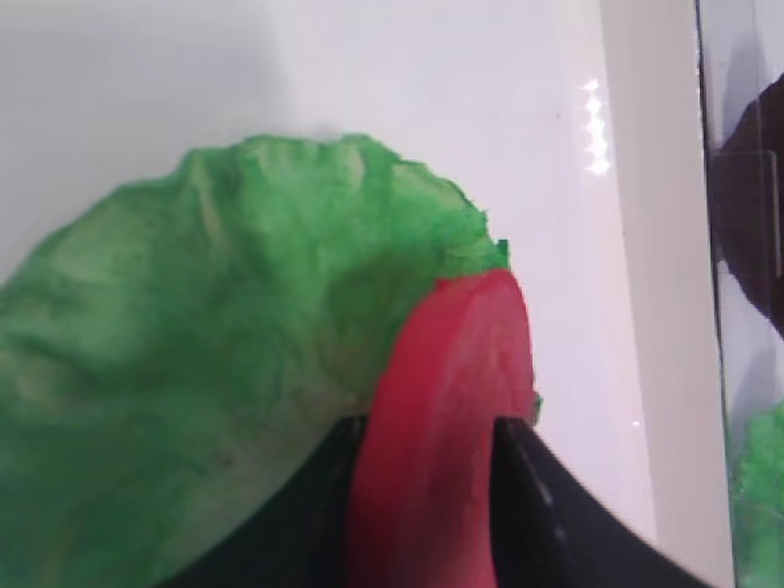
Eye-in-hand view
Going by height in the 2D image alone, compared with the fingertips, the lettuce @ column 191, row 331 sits higher.
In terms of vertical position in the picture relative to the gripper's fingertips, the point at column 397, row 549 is further down.
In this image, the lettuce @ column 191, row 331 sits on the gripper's left.
